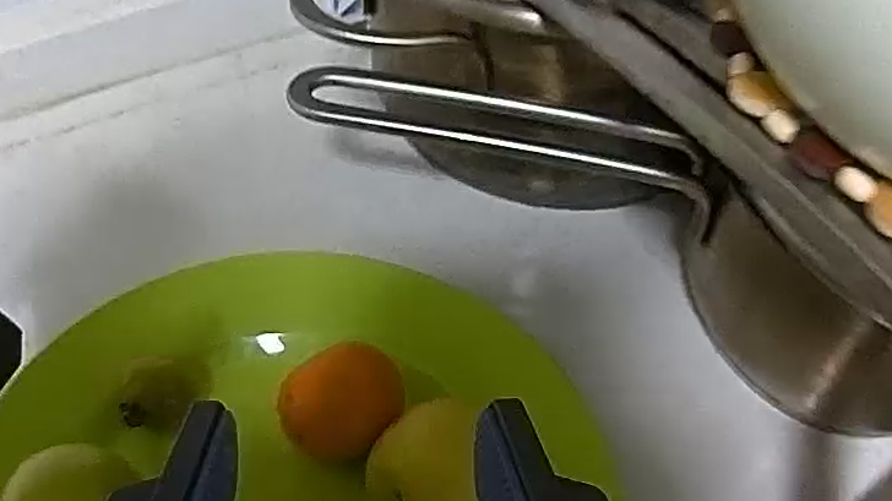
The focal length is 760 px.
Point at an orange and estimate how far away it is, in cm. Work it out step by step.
Pixel: (341, 401)
Edge pixels: (298, 447), (382, 351)
Span in the image = sqrt((382 - 298)^2 + (447 - 351)^2) = 128 px
Actual span ≈ 4.1 cm
Distance = focal length * actual span / span in the image = 760 * 4.1 / 128 = 24.3 cm
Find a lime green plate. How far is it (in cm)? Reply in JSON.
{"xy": [467, 343], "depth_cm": 27.0}
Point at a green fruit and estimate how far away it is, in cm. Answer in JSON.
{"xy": [428, 493], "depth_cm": 20.2}
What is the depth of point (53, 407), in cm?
25.6
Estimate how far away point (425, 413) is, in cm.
21.5
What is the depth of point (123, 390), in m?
0.25
